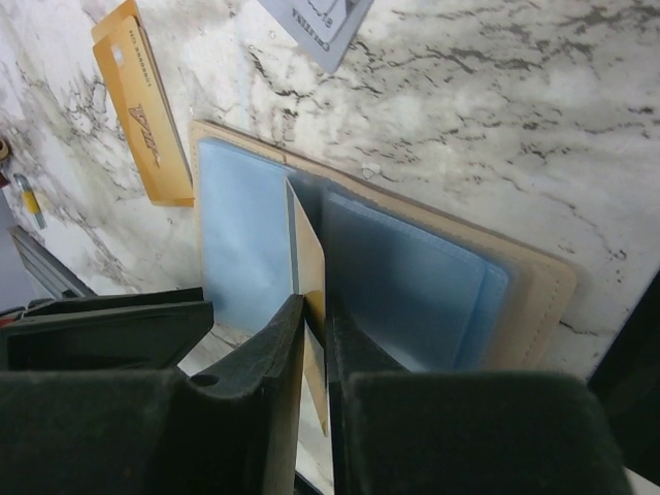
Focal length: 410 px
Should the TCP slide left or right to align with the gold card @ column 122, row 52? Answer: left
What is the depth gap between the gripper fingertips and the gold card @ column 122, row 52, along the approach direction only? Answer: about 4.7 in
